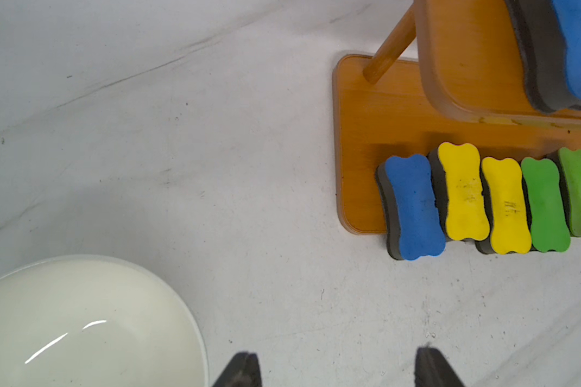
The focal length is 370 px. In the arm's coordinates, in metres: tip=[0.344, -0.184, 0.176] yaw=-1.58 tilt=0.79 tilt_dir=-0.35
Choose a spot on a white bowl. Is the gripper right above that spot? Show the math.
White bowl: at (42, 366)
Where the gripper would land: (251, 304)
Offset right in the image ≈ -0.115 m
Offset up in the image ≈ -0.027 m
Image right, in the arm's axes = (cos(yaw), sin(yaw)) = (cos(-1.58), sin(-1.58)) = (-0.009, -1.000)
Image up, in the arm's axes = (-sin(yaw), cos(yaw)) = (1.000, -0.009)
Move = offset right × image right + offset up × image up = -0.115 × (-0.009, -1.000) + (-0.027) × (1.000, -0.009) = (-0.026, 0.115) m
Target = tip + move = (0.344, -0.184) + (-0.026, 0.115) = (0.318, -0.069) m
Length of the move = √((-0.026)² + 0.115²) = 0.118 m
Lined up (within 0.02 m)? 0.118 ≥ 0.02, so no
